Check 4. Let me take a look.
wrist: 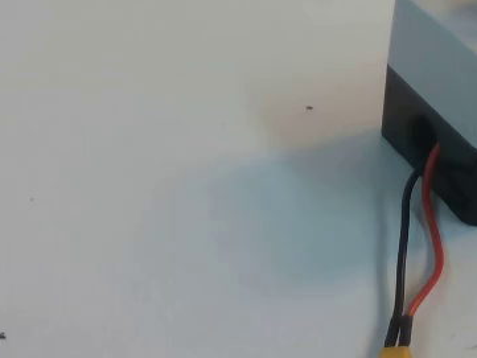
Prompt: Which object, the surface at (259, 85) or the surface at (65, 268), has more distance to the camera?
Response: The surface at (259, 85).

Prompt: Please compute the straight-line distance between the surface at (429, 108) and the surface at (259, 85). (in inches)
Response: About 4.1 inches.

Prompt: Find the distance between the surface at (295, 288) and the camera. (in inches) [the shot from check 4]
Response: About 11.1 inches.

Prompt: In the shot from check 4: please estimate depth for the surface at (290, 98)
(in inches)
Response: About 14.8 inches.

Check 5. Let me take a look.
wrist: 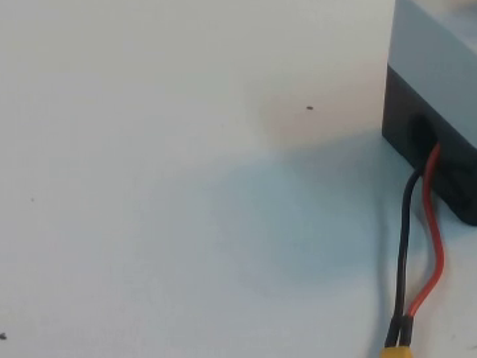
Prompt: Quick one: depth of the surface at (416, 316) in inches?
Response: About 10.6 inches.

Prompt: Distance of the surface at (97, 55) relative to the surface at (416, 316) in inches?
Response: About 8.9 inches.

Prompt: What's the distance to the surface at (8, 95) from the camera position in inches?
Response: About 15.4 inches.

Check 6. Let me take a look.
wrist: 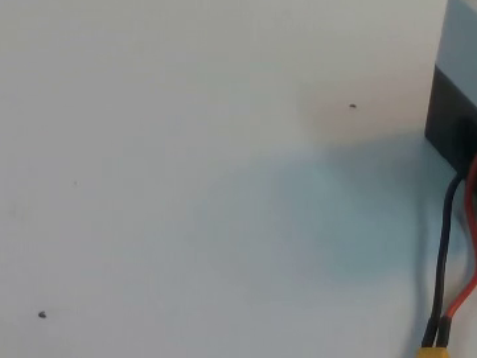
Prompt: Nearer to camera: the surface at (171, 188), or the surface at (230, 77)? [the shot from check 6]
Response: The surface at (171, 188).

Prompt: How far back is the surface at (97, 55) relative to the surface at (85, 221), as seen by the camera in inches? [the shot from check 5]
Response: About 4.0 inches.

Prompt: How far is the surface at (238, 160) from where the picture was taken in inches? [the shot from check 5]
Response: About 13.4 inches.

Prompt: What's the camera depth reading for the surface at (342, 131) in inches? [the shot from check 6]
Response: About 13.9 inches.

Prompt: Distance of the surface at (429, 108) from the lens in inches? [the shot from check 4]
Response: About 11.9 inches.

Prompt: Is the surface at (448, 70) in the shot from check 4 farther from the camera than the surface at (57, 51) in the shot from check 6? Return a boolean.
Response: False

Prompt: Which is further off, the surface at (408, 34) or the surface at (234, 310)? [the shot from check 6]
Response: The surface at (408, 34).

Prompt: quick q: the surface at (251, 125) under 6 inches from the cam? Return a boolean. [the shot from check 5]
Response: False

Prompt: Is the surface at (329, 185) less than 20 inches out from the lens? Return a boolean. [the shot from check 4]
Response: True

